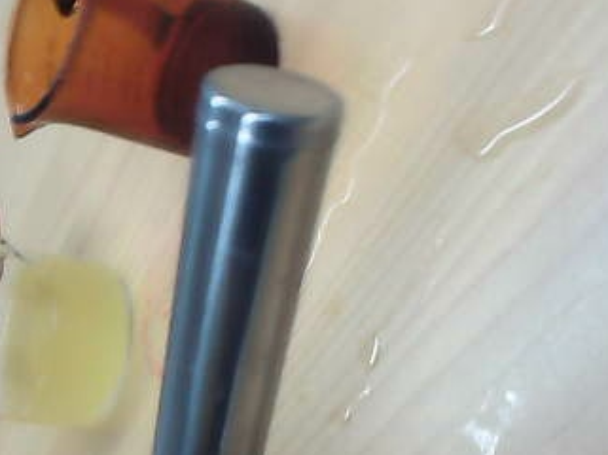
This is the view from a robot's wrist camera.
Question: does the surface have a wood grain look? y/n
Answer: Yes, pale wood grain

Question: How far does the camera sit from the amber cup at (116,29) in cm? A rough figure will do.
Answer: Somewhere near 22 cm.

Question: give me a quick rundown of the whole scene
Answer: A shiny silver metal cylinder runs up from the bottom edge, over a pale wood-grain surface. Behind it at the top left is a see-through amber cup-like container on its side, and a pale yellow translucent item sits at the left edge. The right side of the surface has shiny streaks and spots that look wet.

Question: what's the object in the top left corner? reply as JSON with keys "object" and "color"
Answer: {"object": "cup-like container", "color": "amber"}

